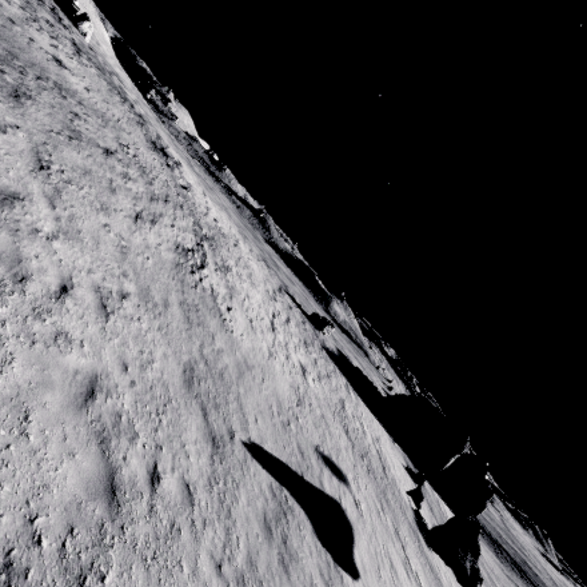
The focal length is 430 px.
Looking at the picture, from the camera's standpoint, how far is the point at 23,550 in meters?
4.86

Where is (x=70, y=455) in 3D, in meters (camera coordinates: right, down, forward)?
(-3.27, 2.36, 6.19)

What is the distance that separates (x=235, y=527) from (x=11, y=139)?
1001 cm

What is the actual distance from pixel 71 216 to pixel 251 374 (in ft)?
27.4

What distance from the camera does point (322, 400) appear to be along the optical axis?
23.9 m

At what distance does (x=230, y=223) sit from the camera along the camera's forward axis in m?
34.9

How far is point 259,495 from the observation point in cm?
1104

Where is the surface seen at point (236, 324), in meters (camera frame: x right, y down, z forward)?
(-2.36, 1.27, 17.48)

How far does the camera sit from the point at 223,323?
16.1 m

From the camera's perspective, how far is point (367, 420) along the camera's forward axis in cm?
3470

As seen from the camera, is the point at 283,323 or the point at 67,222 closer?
the point at 67,222

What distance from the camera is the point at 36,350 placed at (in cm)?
674

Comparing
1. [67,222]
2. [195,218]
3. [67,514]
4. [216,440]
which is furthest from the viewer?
[195,218]

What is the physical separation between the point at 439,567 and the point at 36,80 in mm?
33701

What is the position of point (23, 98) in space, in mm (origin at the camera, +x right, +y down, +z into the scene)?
(-7369, -5320, 11317)

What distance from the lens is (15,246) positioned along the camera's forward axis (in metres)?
7.68

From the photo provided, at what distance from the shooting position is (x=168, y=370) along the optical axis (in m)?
10.4

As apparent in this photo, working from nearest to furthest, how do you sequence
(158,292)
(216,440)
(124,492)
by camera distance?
(124,492)
(216,440)
(158,292)

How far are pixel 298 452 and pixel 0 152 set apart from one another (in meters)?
12.8

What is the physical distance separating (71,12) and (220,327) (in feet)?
160

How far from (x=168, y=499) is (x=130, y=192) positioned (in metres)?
10.6

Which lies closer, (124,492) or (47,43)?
(124,492)

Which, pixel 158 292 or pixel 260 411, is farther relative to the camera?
pixel 260 411
